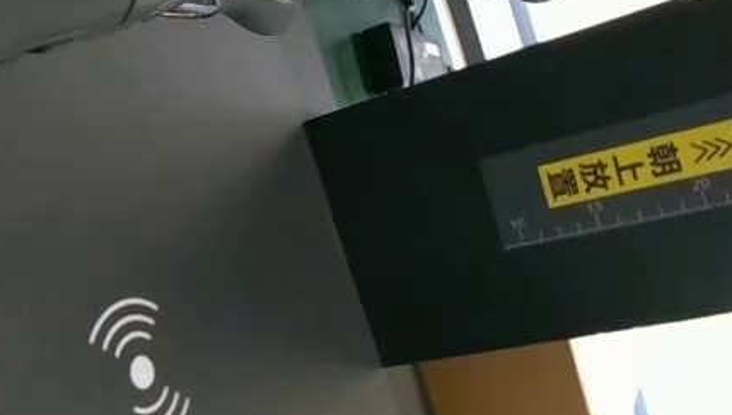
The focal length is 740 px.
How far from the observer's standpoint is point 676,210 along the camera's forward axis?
1.152ft

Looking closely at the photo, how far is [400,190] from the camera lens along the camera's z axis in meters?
0.410

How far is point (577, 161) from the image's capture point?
363 millimetres

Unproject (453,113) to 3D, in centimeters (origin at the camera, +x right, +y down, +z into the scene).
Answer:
(4.6, -4.9, 38.4)

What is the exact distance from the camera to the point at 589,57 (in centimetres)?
34.7

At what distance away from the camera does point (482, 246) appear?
396 millimetres

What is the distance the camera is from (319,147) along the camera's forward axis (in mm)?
429

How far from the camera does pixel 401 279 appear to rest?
0.424 metres

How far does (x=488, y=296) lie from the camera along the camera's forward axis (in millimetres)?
402

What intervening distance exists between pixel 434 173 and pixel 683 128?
0.127 metres

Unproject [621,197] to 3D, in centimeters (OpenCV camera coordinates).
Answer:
(12.6, -0.5, 35.9)

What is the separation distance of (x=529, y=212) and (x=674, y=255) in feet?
0.239

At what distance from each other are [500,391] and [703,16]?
26.2 centimetres

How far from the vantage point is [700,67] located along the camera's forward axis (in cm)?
33.0

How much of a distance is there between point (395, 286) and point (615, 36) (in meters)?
0.183

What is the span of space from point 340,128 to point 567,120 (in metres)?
0.127

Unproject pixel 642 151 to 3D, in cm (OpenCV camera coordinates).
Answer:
(13.3, -2.7, 35.0)

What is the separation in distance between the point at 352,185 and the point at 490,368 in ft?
0.499
